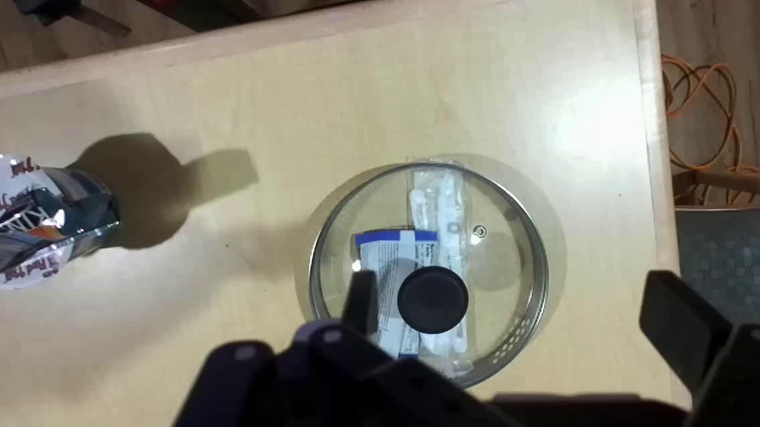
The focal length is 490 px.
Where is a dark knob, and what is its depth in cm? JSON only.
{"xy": [433, 299], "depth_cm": 37.0}
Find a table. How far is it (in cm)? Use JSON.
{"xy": [157, 349], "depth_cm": 45.8}
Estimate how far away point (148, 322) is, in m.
0.453
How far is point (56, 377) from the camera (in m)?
0.459
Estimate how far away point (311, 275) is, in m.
0.438
